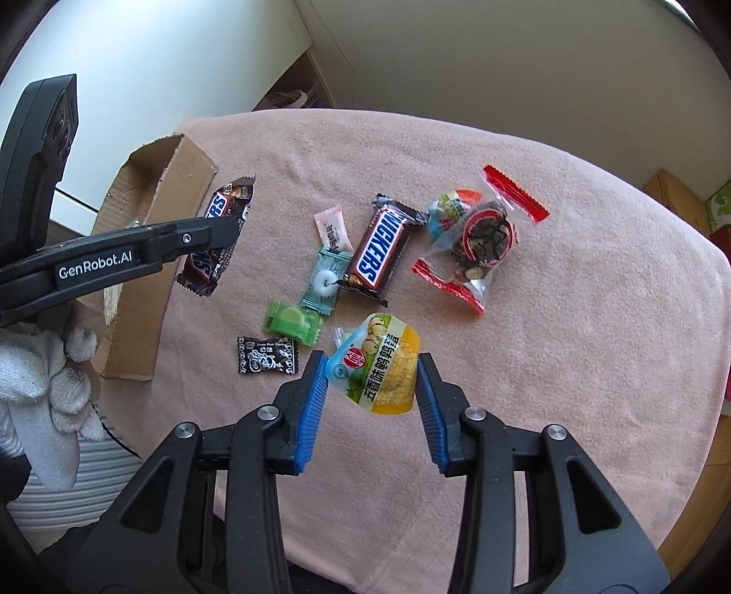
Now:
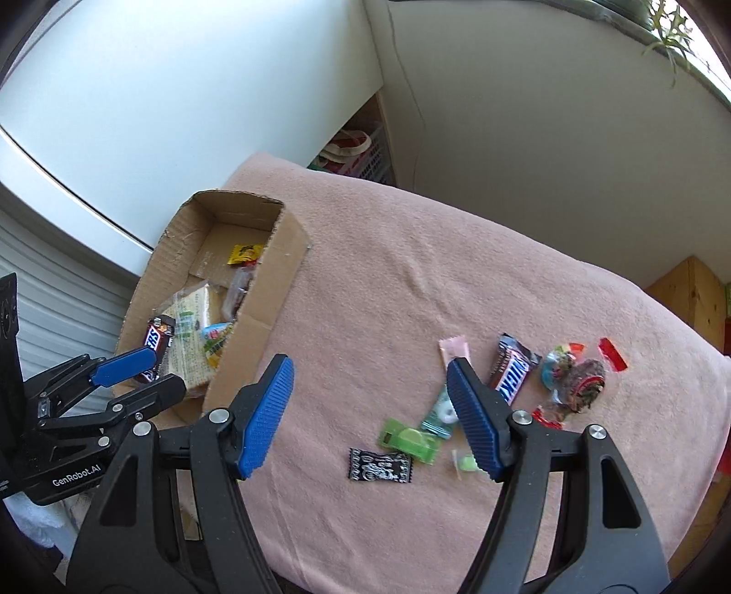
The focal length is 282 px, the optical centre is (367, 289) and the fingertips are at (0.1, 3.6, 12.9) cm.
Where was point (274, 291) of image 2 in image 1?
[180, 207]
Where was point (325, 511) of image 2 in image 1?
[225, 417]
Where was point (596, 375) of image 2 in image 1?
[490, 209]
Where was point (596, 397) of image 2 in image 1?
[504, 245]
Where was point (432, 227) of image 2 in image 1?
[314, 126]
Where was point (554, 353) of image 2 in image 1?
[438, 203]
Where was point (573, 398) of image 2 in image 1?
[465, 242]
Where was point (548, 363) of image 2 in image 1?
[434, 215]
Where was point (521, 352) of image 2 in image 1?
[398, 209]
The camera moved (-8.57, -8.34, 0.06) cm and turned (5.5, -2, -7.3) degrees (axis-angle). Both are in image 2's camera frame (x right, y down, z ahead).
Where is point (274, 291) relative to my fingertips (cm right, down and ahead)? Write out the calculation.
In image 1: (180, 207)
Lens distortion: too large to triangulate
Depth by eye: about 24.0 cm
Right of the camera: about -8.2 cm
Down from the camera: about 0.2 cm
Offset = (right, down, depth) - fingertips = (-8.2, 0.2, 24.0) - (0.1, 3.6, 12.9) = (-8.3, -3.4, 11.1) cm
Between the fingers? no
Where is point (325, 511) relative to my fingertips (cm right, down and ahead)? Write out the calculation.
In image 1: (225, 417)
Lens distortion: too large to triangulate
Depth by eye: about 18.5 cm
Right of the camera: about -3.7 cm
Down from the camera: about 19.1 cm
Offset = (right, down, depth) - fingertips = (-3.7, 19.1, 18.5) - (0.1, 3.6, 12.9) = (-3.8, 15.5, 5.6) cm
Between the fingers? no
